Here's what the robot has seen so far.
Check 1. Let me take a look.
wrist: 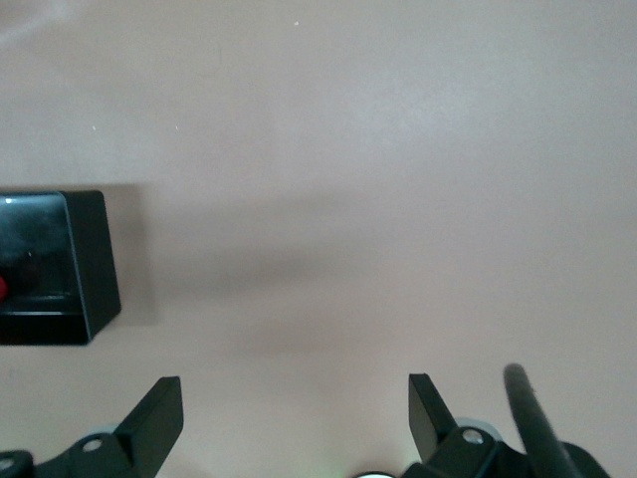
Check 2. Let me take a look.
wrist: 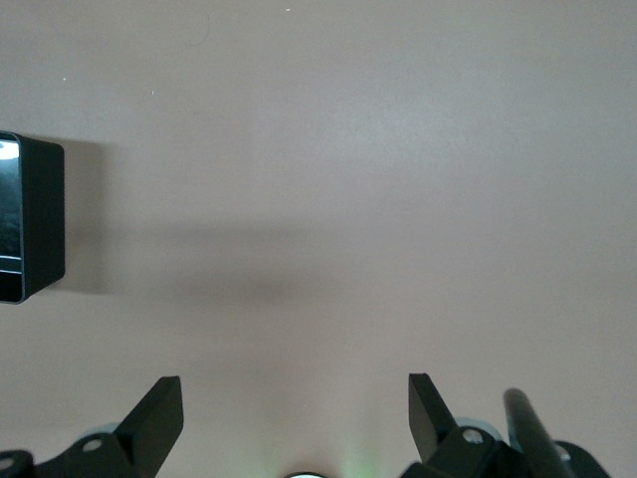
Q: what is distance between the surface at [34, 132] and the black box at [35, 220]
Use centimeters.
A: 16.4
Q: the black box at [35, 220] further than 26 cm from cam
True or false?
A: true
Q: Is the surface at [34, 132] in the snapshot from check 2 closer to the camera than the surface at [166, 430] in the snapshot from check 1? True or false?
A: false
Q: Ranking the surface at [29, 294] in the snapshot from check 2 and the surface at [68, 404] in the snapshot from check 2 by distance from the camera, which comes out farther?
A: surface at [68, 404] in the snapshot from check 2
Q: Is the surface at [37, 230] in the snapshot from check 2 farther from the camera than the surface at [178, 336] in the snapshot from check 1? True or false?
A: false
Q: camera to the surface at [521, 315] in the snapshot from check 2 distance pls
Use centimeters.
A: 64.5
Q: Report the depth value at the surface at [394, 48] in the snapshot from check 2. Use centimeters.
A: 57.5
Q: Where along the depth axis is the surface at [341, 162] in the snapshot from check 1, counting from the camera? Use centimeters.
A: 60.1
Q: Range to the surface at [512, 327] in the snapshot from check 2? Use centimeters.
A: 64.9
